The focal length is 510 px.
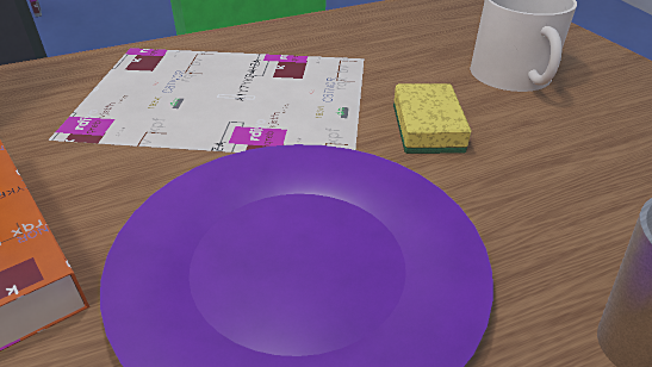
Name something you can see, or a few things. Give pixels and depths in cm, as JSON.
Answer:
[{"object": "plate", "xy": [296, 292], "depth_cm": 34.6}, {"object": "mug", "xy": [521, 36], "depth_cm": 54.0}]

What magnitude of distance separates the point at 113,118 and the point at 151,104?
0.04m

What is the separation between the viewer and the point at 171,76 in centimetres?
59.6

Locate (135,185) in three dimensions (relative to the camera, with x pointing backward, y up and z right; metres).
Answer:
(-0.440, -0.002, -0.166)

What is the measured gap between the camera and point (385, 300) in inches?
13.44

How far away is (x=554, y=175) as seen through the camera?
458 mm

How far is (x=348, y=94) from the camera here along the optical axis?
1.860 feet

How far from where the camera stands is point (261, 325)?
0.32 m

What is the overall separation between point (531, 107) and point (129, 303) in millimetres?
437

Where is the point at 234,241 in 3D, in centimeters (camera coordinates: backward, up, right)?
(-38.3, -4.4, -7.0)

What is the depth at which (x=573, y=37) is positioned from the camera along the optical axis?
0.69 m

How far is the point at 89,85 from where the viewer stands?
579mm

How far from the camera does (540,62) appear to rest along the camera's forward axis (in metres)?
0.56
